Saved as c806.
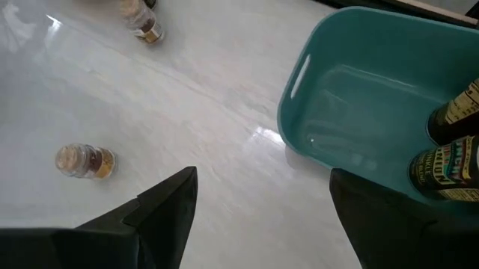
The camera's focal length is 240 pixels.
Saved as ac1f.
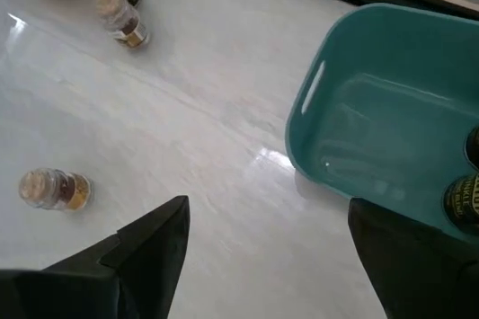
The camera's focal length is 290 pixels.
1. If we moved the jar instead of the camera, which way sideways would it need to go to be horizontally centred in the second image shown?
Right.
